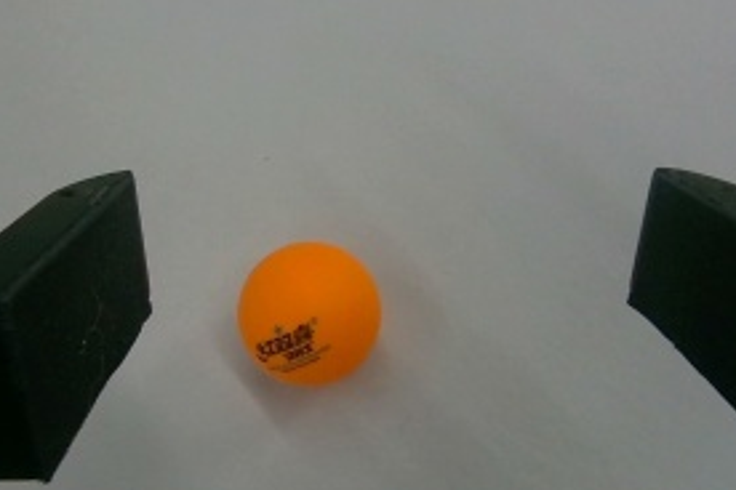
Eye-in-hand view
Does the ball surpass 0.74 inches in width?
yes
